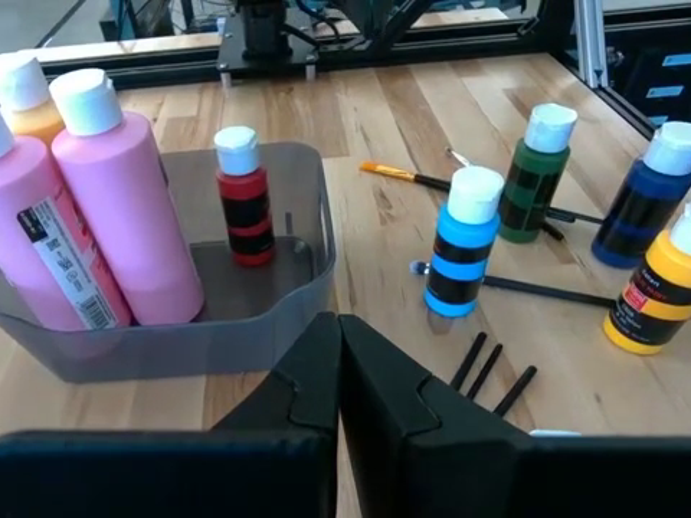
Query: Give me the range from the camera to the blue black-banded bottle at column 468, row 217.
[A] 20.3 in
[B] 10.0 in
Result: [B] 10.0 in
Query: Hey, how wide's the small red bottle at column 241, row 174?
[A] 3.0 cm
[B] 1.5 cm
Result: [A] 3.0 cm
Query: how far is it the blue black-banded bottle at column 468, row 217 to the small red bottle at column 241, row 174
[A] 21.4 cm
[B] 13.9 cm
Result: [B] 13.9 cm
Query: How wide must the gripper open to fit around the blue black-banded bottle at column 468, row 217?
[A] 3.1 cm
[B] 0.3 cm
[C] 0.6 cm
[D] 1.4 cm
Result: [A] 3.1 cm
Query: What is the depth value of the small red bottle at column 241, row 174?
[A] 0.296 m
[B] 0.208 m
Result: [A] 0.296 m
